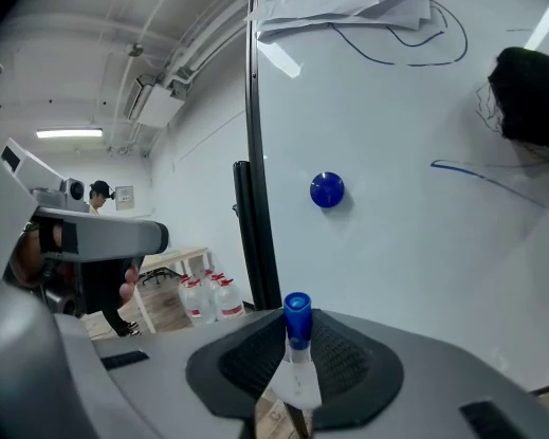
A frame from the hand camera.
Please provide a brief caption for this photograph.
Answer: Gripper holding a marker near a whiteboard
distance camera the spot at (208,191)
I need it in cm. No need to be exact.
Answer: Depth: 197 cm.
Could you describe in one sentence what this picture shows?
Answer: A gripper with dark fingers holds a blue and white marker in front of a whiteboard bearing some drawn lines and a round blue object, while a person in a dark cap and several large clear bottles are visible in the room to the left.
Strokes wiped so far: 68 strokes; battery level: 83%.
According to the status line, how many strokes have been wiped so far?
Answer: 68 strokes
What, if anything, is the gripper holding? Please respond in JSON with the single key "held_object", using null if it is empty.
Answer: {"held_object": "blue and white marker"}
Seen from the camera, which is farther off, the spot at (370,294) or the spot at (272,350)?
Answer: The spot at (370,294) is the more distant one.
